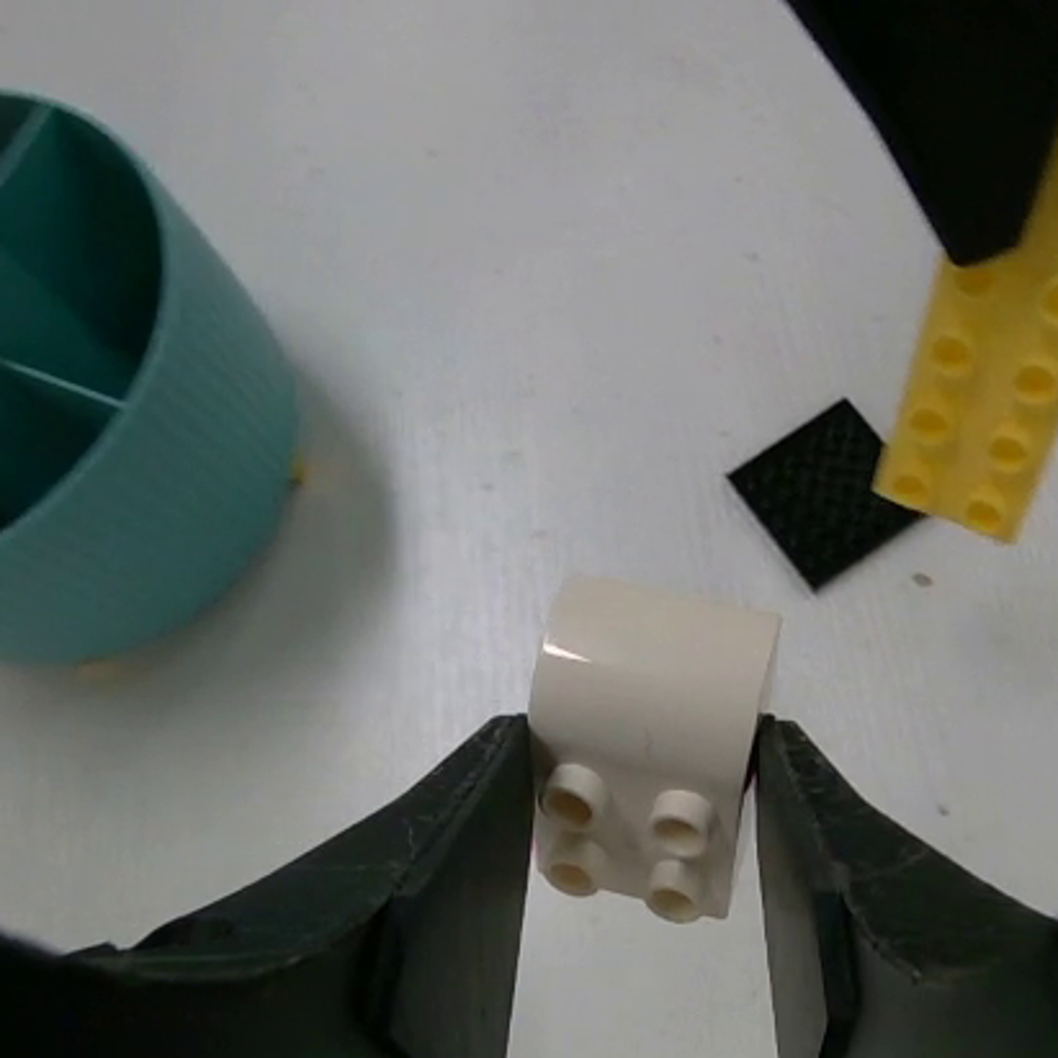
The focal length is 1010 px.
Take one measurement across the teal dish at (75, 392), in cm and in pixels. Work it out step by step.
Physical size ≈ 15.2 cm
Edges: (74, 114), (74, 660)
Size in the image = 660 - 114 = 546 px
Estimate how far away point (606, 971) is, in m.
0.29
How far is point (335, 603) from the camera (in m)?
0.33
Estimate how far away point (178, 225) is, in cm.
26.0
